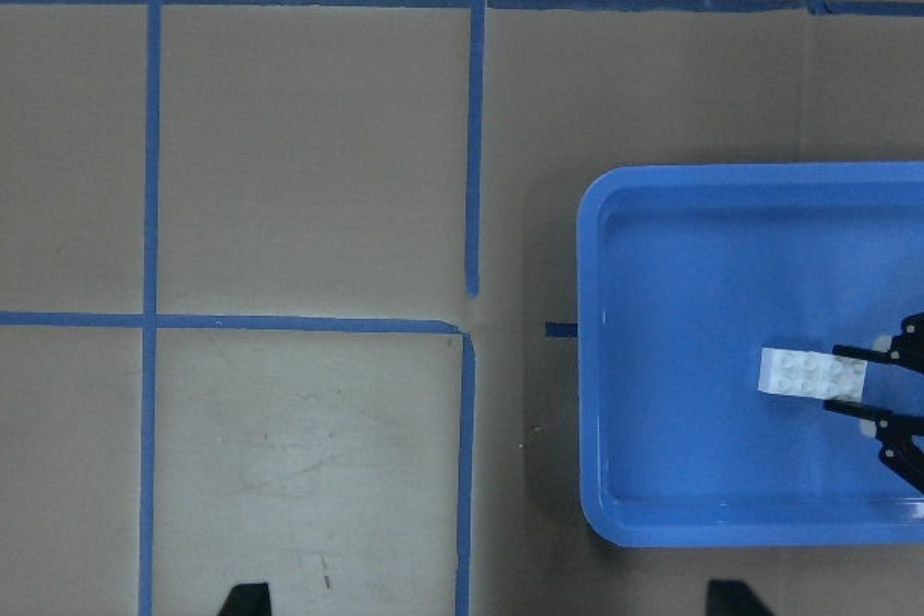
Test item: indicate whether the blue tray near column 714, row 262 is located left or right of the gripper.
right
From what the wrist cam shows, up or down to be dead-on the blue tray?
up
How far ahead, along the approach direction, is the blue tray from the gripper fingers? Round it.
0.38 m
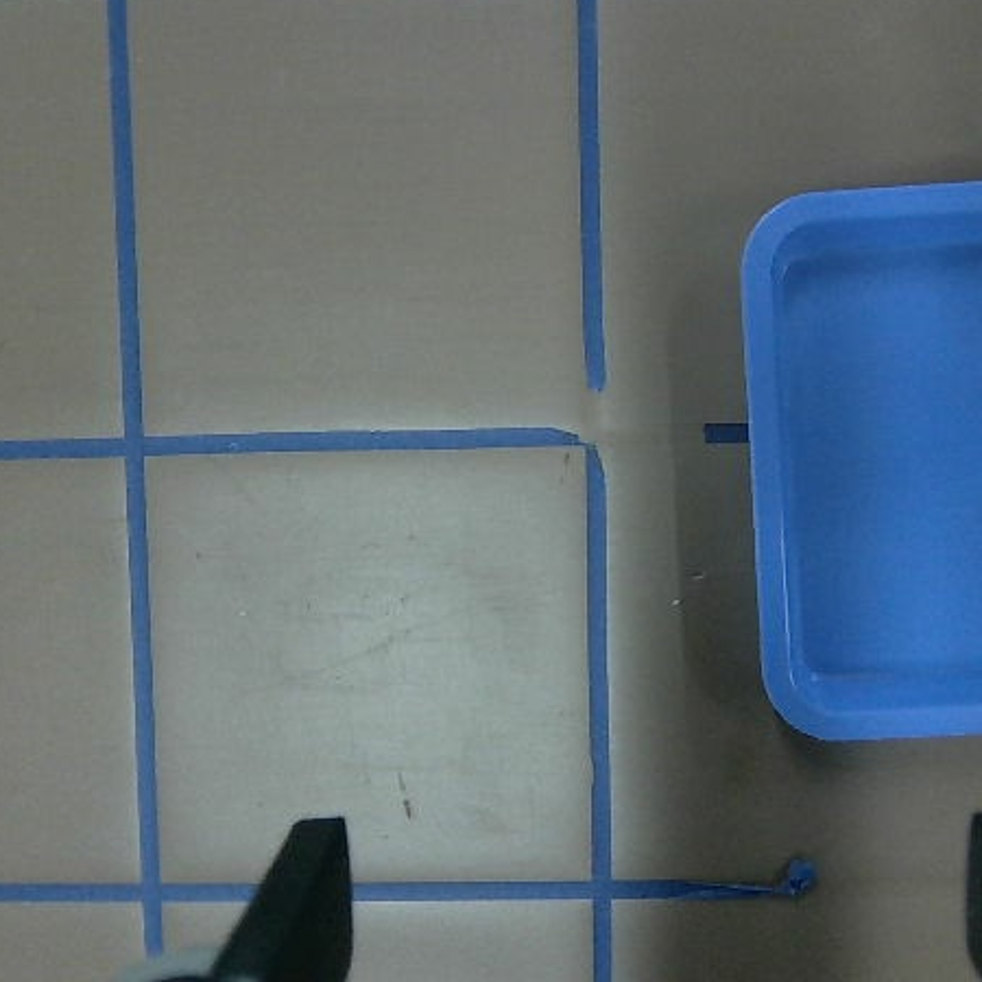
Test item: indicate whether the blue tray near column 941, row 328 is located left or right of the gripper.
right
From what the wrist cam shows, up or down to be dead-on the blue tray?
up
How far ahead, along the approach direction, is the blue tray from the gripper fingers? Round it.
0.37 m
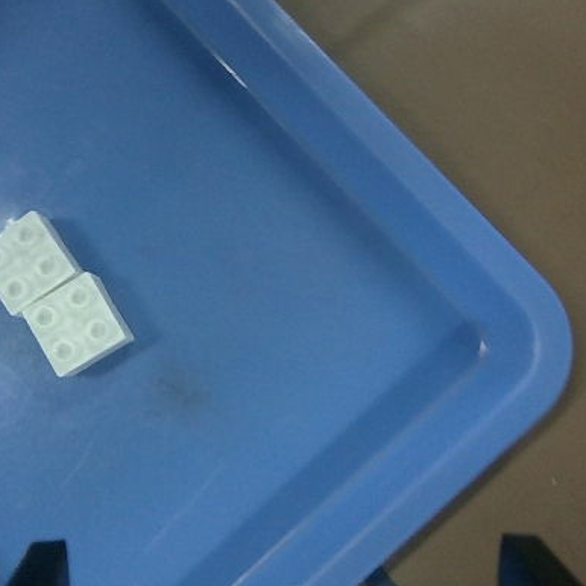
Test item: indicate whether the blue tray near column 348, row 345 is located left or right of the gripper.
right
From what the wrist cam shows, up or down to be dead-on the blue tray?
up
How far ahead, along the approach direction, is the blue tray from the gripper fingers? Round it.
0.14 m
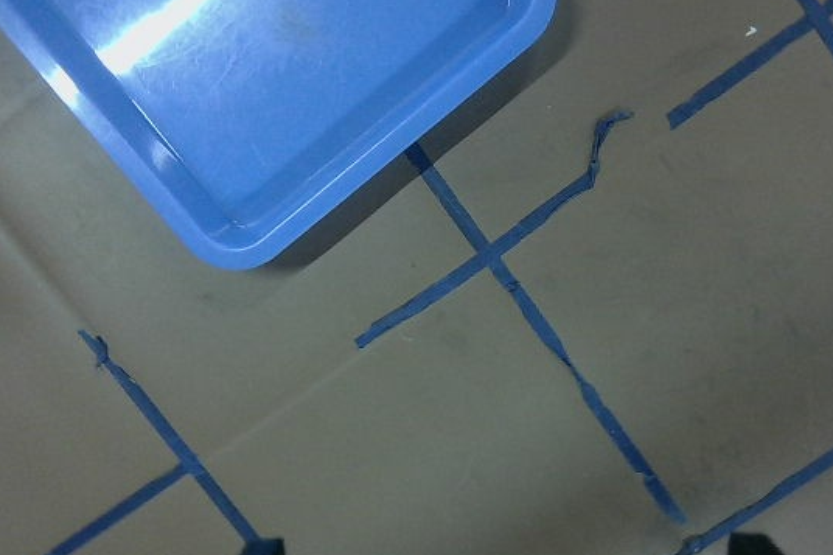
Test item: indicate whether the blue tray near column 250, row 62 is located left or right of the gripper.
left
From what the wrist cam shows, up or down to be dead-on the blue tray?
up
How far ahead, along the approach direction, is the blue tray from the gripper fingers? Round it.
0.30 m
